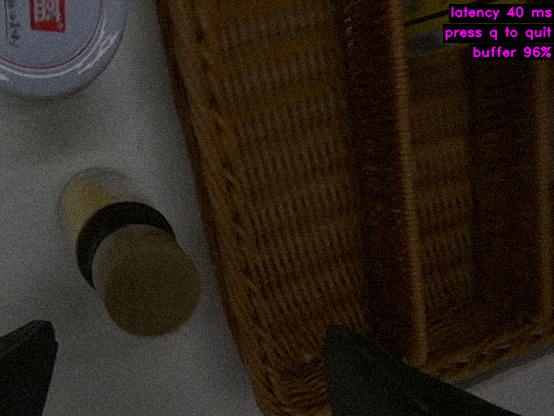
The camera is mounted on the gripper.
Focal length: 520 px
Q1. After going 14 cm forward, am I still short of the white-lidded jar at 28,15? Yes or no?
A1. no

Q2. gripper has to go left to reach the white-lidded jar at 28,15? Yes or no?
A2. yes

